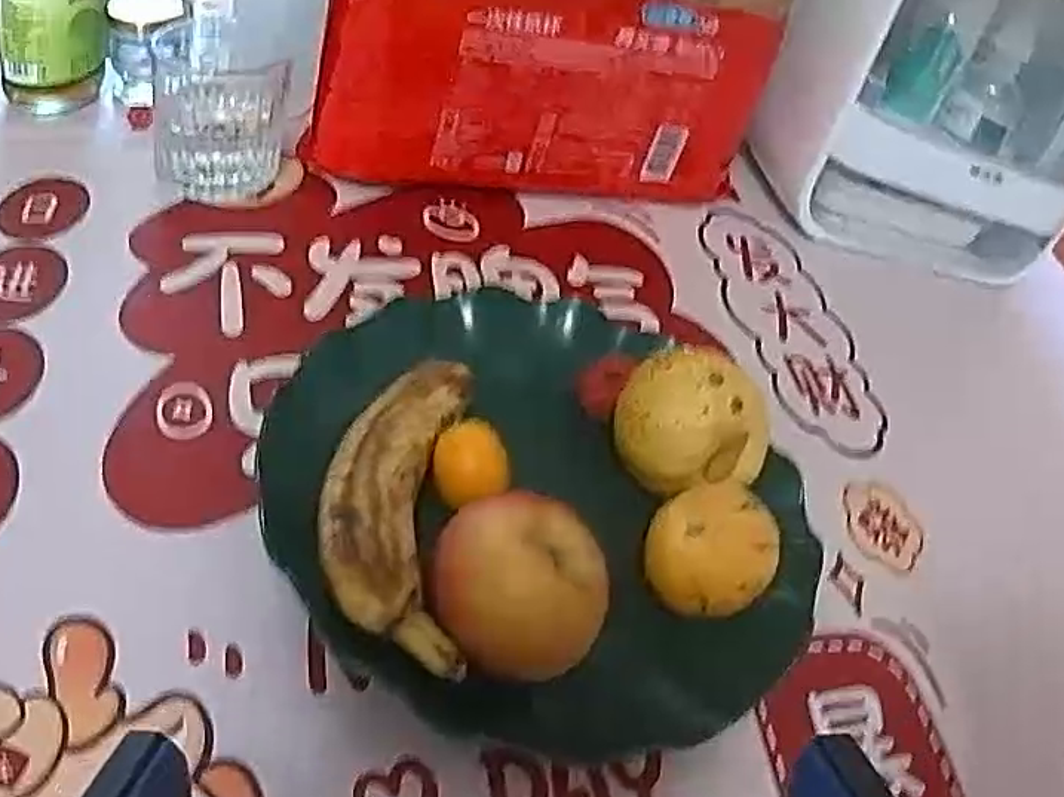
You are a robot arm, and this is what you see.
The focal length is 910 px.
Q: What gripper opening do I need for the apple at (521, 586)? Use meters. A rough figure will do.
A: 0.06
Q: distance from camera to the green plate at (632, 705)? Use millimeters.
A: 328
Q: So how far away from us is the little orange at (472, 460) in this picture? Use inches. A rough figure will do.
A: 14
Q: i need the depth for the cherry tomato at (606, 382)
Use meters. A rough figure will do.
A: 0.41
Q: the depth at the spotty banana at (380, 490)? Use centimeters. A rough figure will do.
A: 33
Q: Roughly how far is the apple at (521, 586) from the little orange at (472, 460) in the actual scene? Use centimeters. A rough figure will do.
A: 7
